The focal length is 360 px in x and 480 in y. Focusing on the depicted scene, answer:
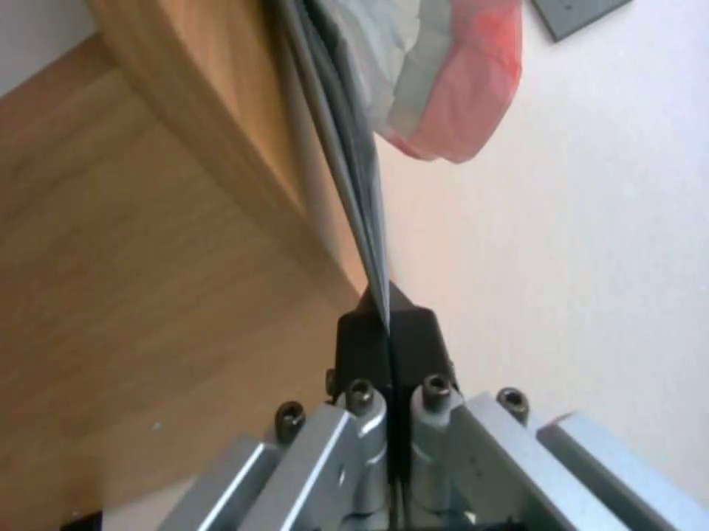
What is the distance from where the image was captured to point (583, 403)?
0.294 m

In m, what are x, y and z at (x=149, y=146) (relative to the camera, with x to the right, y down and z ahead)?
(-0.049, -0.022, 0.086)

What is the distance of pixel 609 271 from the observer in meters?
0.315

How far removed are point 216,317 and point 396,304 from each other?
7.5 cm

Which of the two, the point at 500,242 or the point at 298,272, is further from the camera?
the point at 500,242

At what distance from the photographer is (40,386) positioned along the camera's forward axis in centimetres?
15.5

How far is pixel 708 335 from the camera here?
0.281 meters

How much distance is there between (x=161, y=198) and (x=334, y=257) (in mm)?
63

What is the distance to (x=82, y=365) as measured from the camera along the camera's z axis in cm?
15.0

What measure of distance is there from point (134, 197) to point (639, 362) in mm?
358

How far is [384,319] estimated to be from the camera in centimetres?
11.6

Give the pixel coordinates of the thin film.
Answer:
(346, 148)

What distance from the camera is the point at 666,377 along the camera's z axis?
0.927 feet

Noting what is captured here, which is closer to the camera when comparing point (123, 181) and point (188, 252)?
point (123, 181)

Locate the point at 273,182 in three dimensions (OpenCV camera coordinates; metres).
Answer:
(-0.023, -0.018, 0.104)

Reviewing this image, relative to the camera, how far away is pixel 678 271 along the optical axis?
11.78 inches

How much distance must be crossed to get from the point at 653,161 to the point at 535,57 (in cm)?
14.2

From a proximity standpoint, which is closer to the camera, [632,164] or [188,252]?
[188,252]
